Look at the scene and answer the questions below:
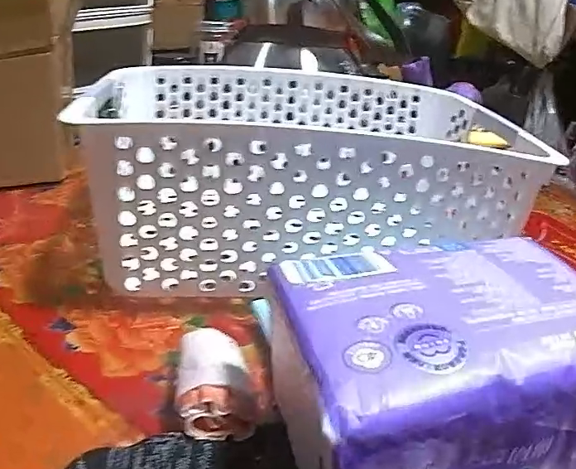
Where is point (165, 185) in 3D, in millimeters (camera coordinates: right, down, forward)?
(-65, -28, 266)

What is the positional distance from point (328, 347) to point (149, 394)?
147mm

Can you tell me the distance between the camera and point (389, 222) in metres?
0.294

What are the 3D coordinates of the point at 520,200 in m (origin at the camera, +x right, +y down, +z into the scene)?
(0.147, -0.027, 0.301)

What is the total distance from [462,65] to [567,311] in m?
1.230

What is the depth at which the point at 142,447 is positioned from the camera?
7.36 inches

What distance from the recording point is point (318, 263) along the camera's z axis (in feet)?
0.598

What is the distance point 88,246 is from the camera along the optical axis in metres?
0.375

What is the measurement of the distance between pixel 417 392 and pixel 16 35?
457mm

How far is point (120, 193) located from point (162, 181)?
0.085 ft

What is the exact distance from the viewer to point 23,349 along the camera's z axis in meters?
0.264

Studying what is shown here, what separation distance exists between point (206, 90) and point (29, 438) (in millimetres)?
325

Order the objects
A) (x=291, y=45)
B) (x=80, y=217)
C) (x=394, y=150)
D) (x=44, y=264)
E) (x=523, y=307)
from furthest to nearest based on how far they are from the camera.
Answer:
(x=291, y=45), (x=80, y=217), (x=44, y=264), (x=394, y=150), (x=523, y=307)

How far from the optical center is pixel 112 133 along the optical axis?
249 millimetres

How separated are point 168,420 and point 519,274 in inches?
6.84

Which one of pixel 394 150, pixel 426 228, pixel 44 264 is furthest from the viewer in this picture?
pixel 44 264

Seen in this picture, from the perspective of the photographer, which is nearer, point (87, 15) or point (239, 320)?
point (239, 320)

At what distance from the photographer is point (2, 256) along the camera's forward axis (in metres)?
0.354

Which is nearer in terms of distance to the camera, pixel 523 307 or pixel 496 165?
pixel 523 307

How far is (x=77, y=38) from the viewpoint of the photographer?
1.779ft

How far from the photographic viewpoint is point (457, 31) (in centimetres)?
121.7

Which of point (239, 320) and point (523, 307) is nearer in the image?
point (523, 307)

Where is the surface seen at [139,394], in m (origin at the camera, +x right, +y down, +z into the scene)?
(-0.077, 0.080, 0.245)
